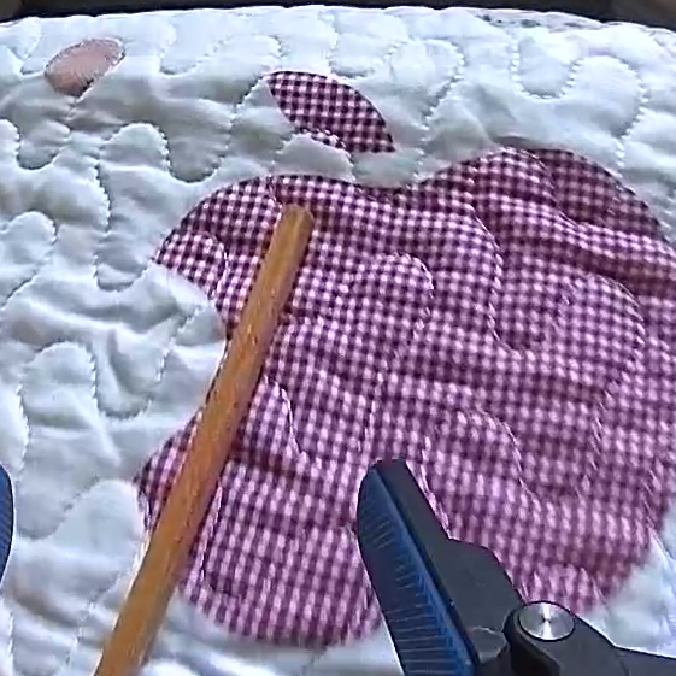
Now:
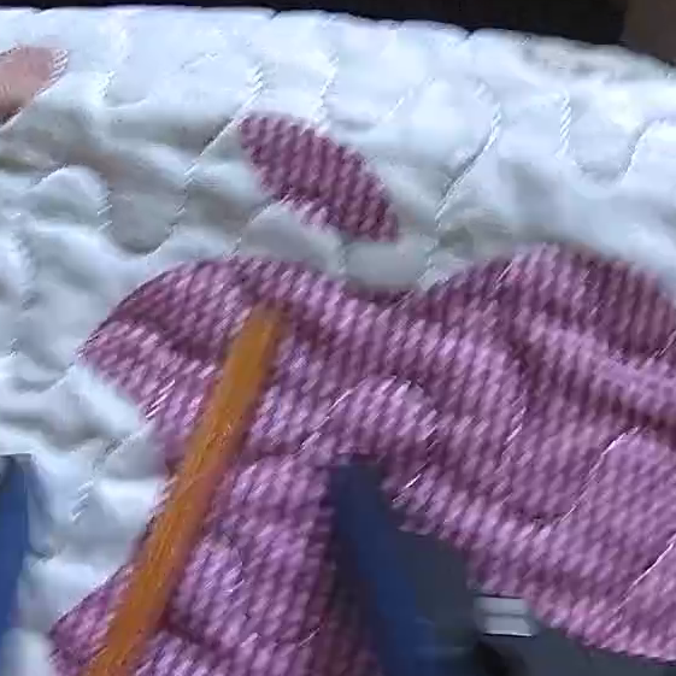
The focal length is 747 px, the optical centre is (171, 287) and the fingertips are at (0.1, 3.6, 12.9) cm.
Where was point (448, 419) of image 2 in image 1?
[444, 275]
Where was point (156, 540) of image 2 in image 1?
[218, 392]
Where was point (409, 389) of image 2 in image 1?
[411, 256]
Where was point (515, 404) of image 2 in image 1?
[494, 260]
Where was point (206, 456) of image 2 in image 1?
[256, 323]
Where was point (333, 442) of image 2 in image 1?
[356, 300]
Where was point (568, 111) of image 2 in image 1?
[516, 51]
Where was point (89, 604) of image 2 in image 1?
[170, 446]
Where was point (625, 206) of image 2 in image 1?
[566, 112]
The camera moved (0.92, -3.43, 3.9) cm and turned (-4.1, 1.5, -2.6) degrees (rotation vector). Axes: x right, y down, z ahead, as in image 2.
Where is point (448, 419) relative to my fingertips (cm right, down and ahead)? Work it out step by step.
Match in image 1: (444, 275)
Lens distortion: large, but it has little effect on this depth
Corrected for the turn = (444, 275) rotated by (4.1, -1.5, 2.6) degrees = (424, 234)
Disparity in y = 234 - 419 = -185 px
Pixels from centre = 234 - 287 = -53 px
Depth = (focal length × move down - pixels from centre × move ahead) / disparity = (747 × (-3.43) - (-53) × 3.9) / (-185) = (-2562.21 - (-206.7)) / (-185) = -2355.51 / (-185) = 12.7 cm
Right of the camera ≈ 5.0 cm
Down from the camera ≈ 2.4 cm
From the fingertips = (right, down, depth) - fingertips = (5.0, 2.4, 12.7) - (0.1, 3.6, 12.9) = (4.9, -1.2, -0.2) cm
Would closing now pinch that exact spot? maybe
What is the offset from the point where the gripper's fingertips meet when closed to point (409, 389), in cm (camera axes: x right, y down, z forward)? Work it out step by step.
Match in image 1: (411, 256)
Lens distortion: small
Corrected for the turn = (411, 256) rotated by (4.1, -1.5, 2.6) degrees = (393, 213)
Disparity in y = 213 - 389 = -176 px
Pixels from centre = 213 - 287 = -74 px
Depth = (focal length × move down - pixels from centre × move ahead) / disparity = (747 × (-3.43) - (-74) × 3.9) / (-176) = (-2562.21 - (-288.6)) / (-176) = -2273.61 / (-176) = 12.9 cm
Right of the camera ≈ 4.3 cm
Down from the camera ≈ 1.8 cm
From the fingertips = (right, down, depth) - fingertips = (4.3, 1.8, 12.9) - (0.1, 3.6, 12.9) = (4.2, -1.8, 0.0) cm
Would closing now pinch that exact spot? maybe
